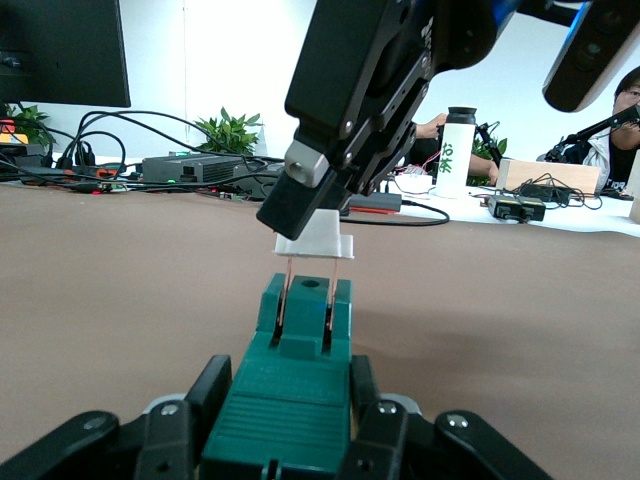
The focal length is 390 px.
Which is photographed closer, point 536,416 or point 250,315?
point 536,416

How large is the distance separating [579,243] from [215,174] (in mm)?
615

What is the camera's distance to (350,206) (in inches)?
26.37

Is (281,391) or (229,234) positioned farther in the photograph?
(229,234)

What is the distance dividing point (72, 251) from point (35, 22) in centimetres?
65.4

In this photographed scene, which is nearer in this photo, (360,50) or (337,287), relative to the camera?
(360,50)

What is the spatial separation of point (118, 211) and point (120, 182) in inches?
6.68

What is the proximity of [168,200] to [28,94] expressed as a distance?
18.33 inches

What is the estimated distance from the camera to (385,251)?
425mm

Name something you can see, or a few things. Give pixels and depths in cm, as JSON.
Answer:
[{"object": "block", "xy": [292, 399], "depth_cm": 13.3}]

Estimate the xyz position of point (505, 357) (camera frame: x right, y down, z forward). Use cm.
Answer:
(10.9, 6.8, 23.1)

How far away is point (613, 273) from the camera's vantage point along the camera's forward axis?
0.41m

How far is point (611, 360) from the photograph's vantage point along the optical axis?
0.772 ft

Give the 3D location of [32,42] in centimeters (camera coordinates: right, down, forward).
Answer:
(-56.3, -39.2, 74.8)

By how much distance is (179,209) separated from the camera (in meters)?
0.56

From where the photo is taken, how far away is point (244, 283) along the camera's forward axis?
313 mm

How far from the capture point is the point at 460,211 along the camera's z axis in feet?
2.50

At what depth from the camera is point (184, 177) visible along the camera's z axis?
717 mm
